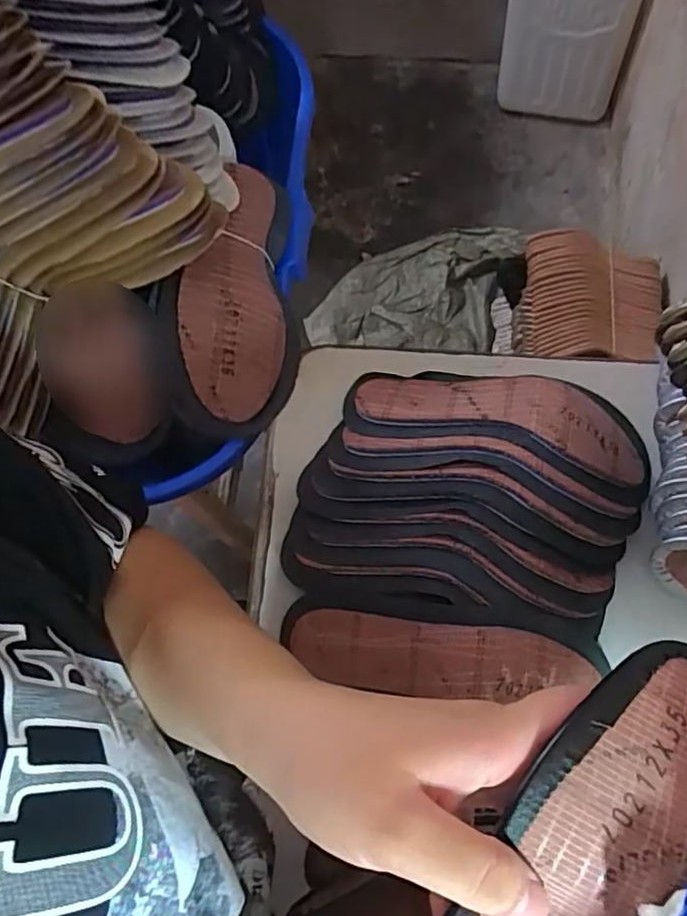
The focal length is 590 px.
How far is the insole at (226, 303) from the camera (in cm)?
46.5
